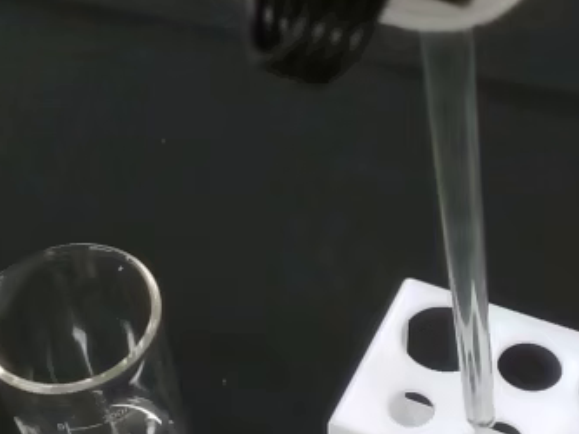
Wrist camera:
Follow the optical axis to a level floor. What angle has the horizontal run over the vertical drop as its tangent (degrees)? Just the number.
44
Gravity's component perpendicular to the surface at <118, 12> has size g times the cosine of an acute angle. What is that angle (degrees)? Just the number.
0
